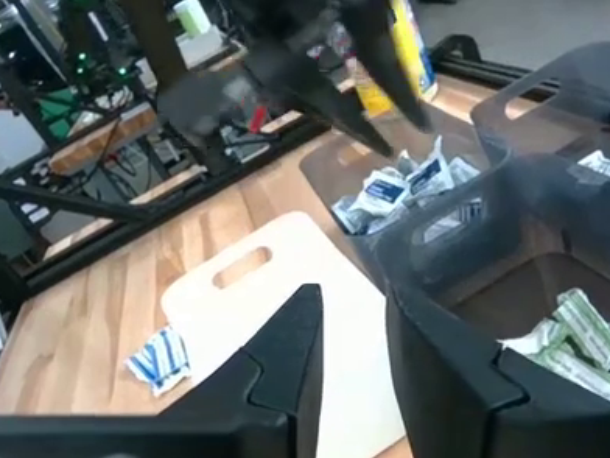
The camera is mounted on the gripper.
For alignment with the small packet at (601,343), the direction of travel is right.
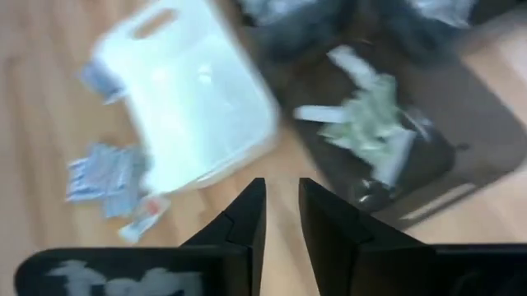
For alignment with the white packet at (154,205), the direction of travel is left.
